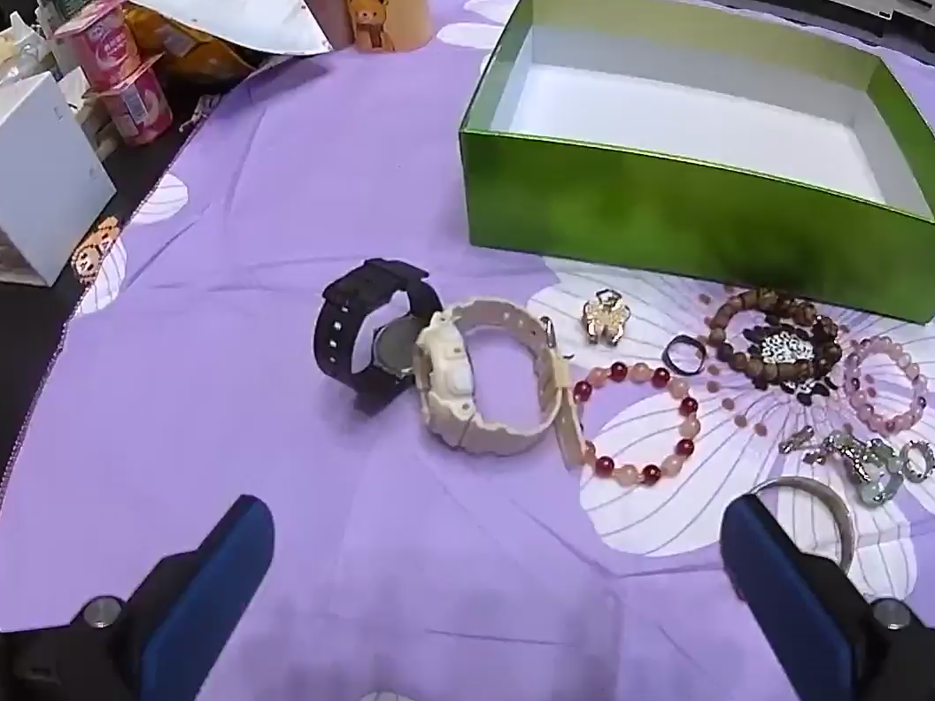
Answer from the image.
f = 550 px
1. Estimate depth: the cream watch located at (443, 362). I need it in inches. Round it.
8
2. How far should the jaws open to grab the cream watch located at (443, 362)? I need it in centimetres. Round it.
6
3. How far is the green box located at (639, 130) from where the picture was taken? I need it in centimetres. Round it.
33
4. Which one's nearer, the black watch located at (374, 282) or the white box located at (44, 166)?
black watch
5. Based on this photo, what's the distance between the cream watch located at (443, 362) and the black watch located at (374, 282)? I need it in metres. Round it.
0.04
